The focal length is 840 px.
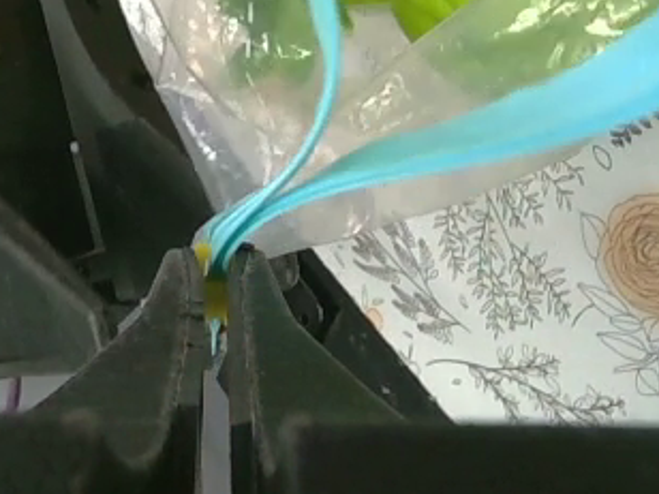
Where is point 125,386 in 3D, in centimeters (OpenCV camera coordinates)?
(-2.1, 1.4, 8.7)

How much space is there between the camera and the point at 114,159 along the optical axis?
0.207m

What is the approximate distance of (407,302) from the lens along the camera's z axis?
0.368m

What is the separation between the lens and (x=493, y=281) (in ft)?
1.084

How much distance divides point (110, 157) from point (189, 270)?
0.291 feet

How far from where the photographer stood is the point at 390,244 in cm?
37.1

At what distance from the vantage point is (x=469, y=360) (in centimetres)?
34.5

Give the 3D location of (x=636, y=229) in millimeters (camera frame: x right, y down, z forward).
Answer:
(97, -6, 282)

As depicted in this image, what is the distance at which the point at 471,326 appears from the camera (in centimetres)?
34.1

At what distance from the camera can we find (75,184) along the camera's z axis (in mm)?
213

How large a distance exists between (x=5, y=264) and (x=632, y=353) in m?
0.206

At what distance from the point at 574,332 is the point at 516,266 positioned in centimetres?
3.1

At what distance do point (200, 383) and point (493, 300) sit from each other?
25.4 cm

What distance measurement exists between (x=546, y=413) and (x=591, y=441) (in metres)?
0.297

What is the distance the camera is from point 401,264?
36.7 cm

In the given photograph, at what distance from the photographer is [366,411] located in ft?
0.268

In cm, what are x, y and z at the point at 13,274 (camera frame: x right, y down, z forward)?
(-6.6, 0.6, 17.1)
